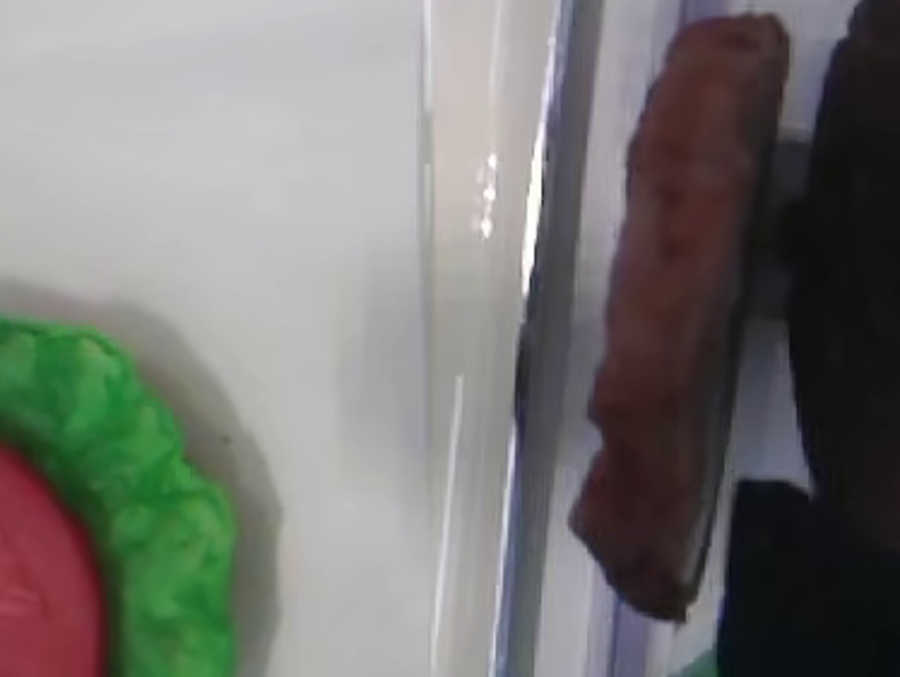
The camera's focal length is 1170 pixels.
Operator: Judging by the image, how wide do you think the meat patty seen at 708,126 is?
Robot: 1.5 cm
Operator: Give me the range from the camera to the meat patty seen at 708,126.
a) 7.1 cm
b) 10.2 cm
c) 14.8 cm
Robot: c
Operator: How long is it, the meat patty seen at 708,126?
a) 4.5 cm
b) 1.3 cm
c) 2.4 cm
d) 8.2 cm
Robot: d
